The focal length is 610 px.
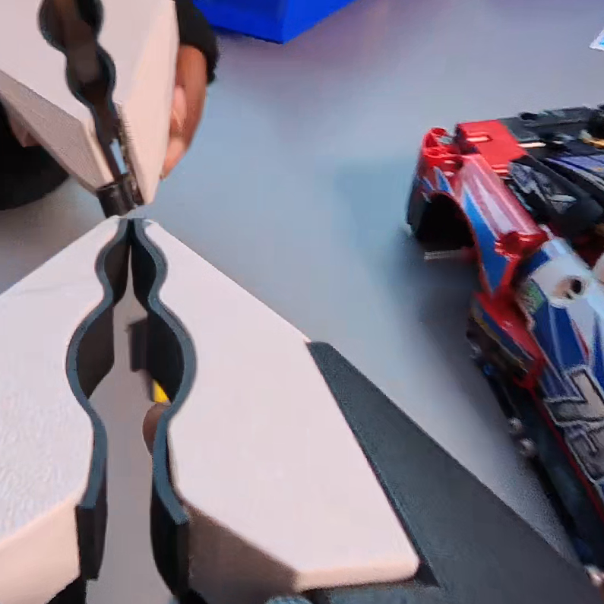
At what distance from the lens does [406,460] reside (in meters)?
0.083

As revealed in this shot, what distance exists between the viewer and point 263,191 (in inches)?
12.82

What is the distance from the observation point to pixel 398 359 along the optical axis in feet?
0.835

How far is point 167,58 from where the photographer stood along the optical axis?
6.77 inches

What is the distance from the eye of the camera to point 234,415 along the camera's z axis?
0.272 feet

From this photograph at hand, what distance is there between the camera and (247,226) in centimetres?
30.5
